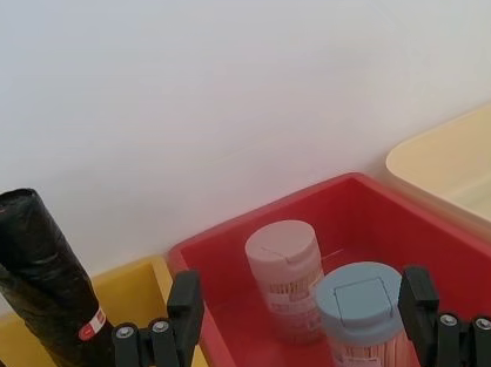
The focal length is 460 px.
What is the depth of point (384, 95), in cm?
42.4
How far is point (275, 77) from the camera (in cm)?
37.1
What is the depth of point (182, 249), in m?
0.376
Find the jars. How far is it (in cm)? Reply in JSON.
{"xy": [301, 301], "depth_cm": 32.7}
